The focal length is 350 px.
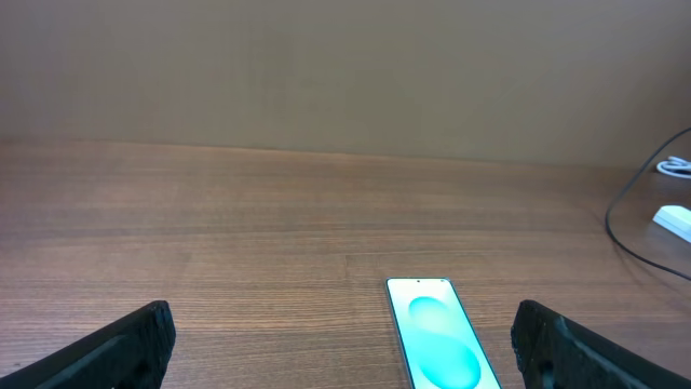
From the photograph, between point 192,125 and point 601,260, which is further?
point 192,125

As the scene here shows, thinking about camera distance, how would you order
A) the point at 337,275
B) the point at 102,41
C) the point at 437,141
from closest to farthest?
the point at 337,275
the point at 102,41
the point at 437,141

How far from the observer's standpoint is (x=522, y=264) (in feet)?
1.352

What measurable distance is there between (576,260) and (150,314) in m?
0.482

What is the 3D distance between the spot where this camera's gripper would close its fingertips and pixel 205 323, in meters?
0.239

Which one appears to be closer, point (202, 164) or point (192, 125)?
point (202, 164)

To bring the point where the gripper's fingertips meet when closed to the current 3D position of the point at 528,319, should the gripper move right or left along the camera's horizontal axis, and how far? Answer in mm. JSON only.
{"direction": "right", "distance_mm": 48}

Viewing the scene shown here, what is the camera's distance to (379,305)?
1.086 feet

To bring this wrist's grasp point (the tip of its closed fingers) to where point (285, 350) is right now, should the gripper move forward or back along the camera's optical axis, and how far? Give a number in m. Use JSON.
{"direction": "forward", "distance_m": 0.183}

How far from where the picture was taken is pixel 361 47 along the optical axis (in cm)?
54.8

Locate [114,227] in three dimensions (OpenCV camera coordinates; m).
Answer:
(-0.255, 0.035, 0.381)

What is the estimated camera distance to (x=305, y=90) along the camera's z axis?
57.1cm

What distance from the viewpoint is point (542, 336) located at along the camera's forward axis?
83 mm

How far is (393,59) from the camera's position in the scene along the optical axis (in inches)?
22.22

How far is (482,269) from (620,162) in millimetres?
564

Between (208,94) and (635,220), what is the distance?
2.301 feet

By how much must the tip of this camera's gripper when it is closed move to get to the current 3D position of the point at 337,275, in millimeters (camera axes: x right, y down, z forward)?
(-8, 48, 266)

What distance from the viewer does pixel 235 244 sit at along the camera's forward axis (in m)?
0.383

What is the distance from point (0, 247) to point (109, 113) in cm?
28.2

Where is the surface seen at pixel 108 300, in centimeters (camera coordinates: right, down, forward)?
(-20.5, 9.1, 29.8)

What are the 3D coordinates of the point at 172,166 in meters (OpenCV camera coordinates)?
(-0.258, -0.042, 0.515)

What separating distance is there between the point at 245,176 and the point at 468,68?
40.6 cm

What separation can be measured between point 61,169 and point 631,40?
0.921 m

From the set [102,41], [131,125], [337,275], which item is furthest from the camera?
[131,125]

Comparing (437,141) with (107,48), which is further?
(437,141)

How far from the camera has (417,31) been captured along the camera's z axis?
1.792 ft

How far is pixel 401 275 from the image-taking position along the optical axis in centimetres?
37.2
